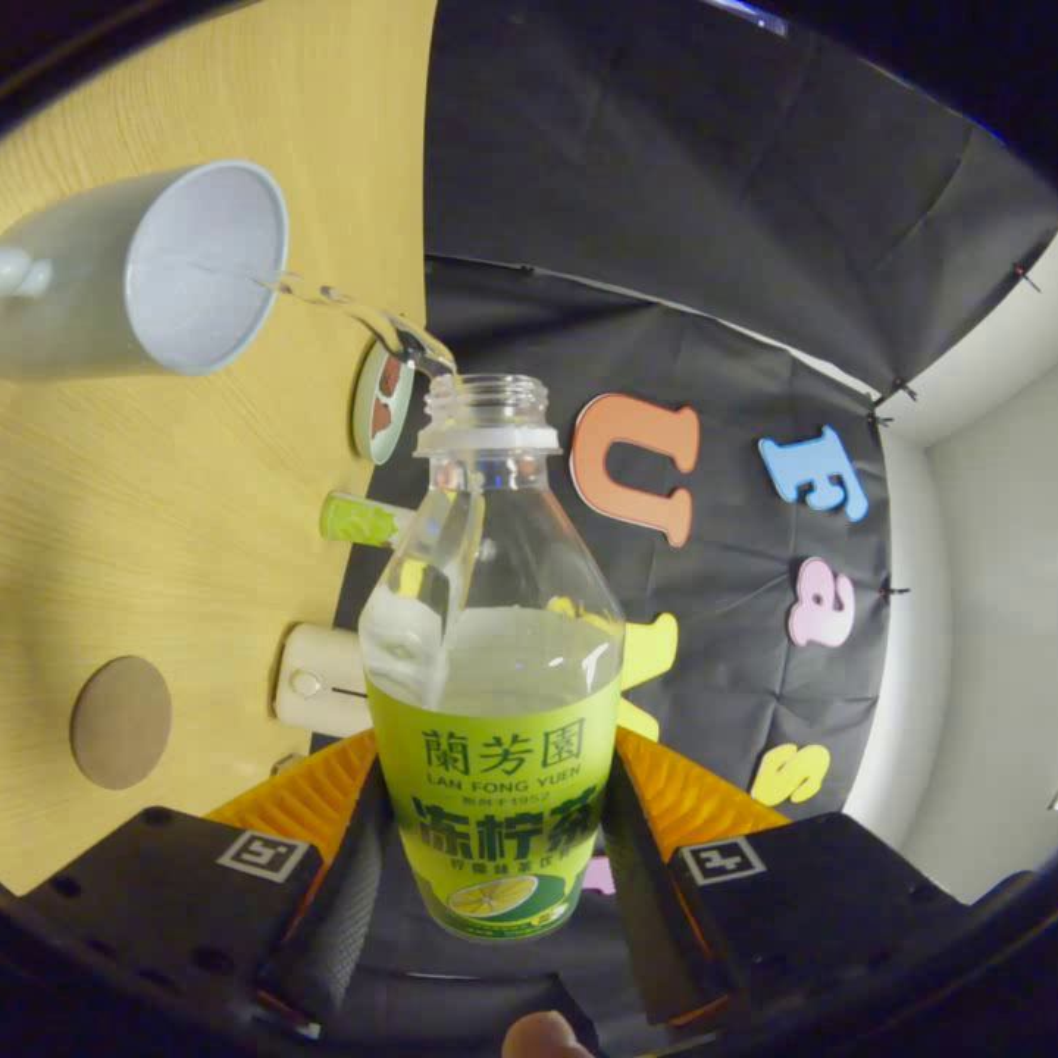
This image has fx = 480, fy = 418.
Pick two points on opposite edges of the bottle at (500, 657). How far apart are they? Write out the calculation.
Real size: about 5.5 cm
Edges: (363, 657), (622, 657)
Apparent size = 622 - 363 = 259 px
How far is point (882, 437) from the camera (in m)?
1.07
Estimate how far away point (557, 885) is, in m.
0.10
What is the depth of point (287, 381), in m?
0.38
